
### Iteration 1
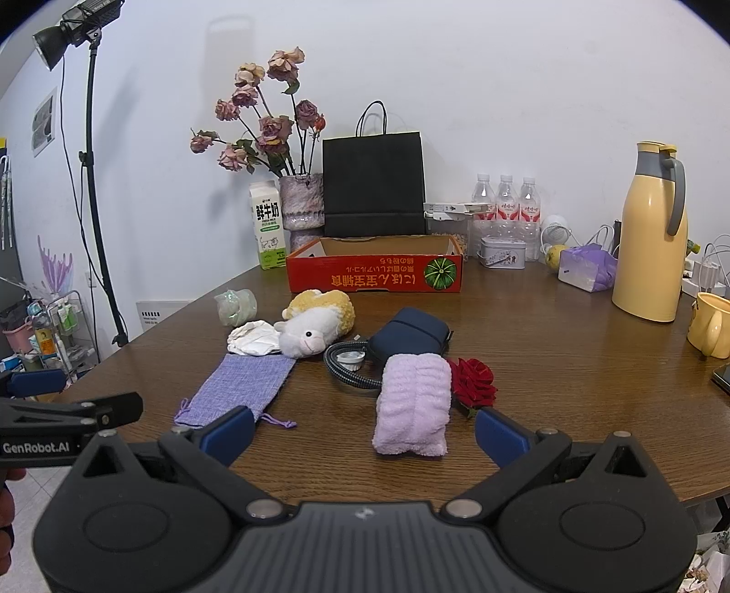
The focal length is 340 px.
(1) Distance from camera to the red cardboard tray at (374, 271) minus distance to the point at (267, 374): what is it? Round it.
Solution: 0.24 m

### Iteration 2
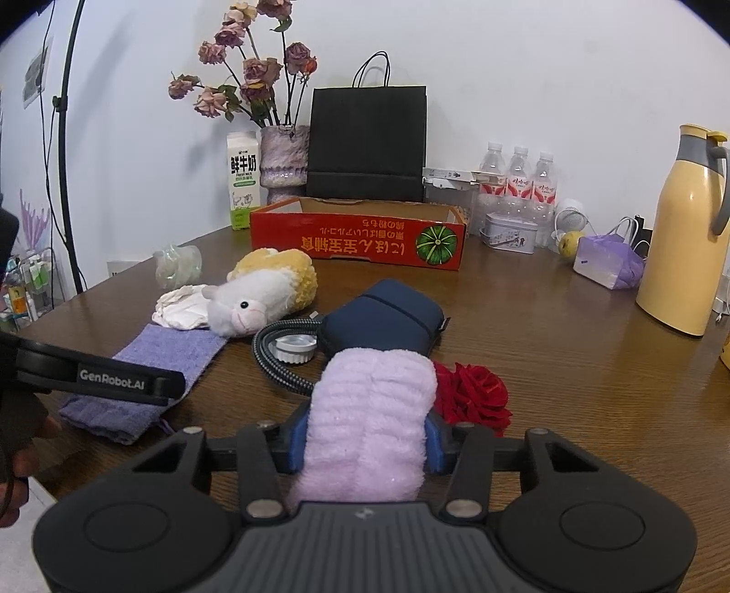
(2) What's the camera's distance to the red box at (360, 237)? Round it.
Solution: 0.48 m
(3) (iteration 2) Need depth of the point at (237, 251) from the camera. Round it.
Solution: 0.55 m

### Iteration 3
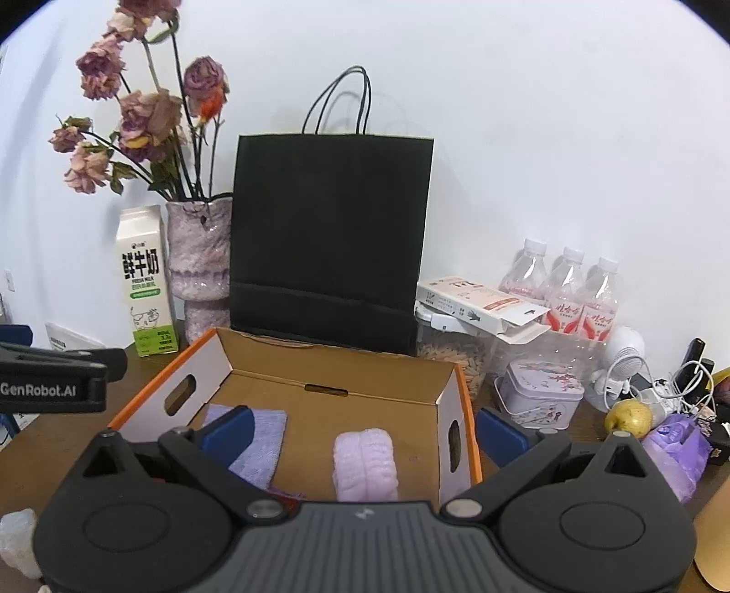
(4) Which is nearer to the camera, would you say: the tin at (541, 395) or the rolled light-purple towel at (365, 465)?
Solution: The rolled light-purple towel
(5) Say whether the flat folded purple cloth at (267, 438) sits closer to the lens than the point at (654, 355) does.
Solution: Yes
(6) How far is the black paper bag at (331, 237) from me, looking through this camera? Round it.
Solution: 0.39 m
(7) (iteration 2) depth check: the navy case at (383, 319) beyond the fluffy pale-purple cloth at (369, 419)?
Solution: Yes

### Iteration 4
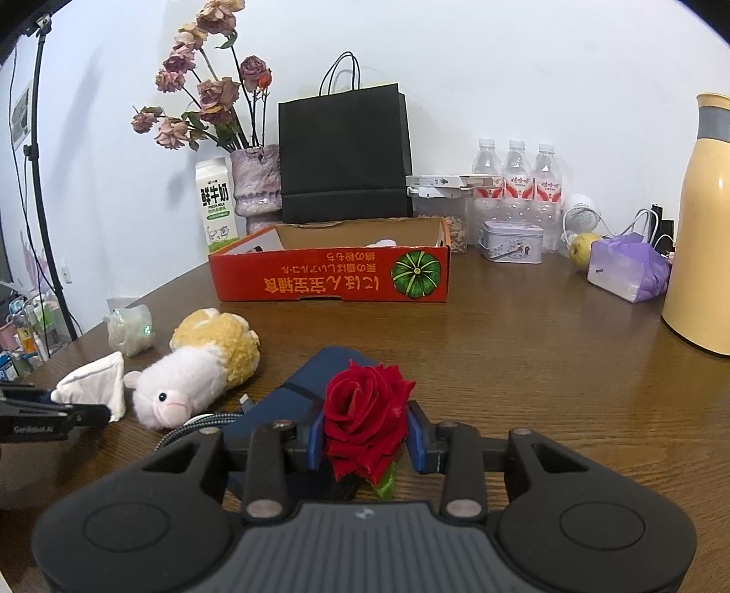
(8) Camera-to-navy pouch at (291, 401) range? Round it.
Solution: 0.19 m

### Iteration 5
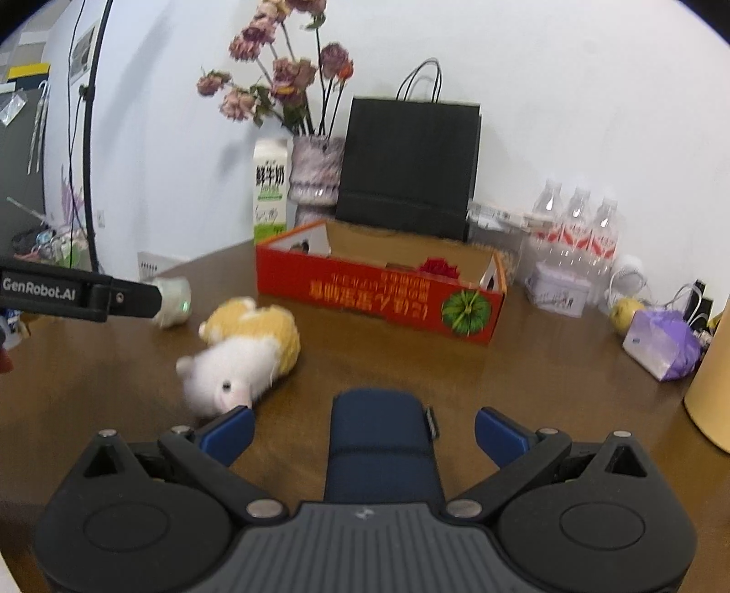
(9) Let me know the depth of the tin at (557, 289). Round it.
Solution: 0.52 m
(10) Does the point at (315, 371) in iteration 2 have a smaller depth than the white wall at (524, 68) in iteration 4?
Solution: Yes
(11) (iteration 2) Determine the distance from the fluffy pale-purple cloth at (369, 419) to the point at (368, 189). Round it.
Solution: 0.65 m
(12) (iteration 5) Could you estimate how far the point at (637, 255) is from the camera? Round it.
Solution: 0.53 m
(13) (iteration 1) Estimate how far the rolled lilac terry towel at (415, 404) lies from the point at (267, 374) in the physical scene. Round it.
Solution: 0.20 m
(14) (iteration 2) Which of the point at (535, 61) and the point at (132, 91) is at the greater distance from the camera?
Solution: The point at (132, 91)
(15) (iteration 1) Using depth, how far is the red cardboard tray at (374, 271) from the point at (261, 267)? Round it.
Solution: 0.41 m
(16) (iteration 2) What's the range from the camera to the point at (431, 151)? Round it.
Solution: 0.71 m
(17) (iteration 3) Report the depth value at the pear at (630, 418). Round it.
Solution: 0.33 m
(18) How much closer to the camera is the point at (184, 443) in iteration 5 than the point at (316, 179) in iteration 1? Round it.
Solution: 0.73 m
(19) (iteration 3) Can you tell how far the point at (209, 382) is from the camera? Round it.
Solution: 0.41 m
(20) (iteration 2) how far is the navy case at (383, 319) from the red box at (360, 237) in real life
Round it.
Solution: 0.27 m
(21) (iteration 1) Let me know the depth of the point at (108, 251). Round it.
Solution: 1.20 m
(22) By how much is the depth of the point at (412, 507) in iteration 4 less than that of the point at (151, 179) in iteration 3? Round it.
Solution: 0.34 m
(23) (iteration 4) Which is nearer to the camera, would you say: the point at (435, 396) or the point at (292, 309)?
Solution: The point at (435, 396)
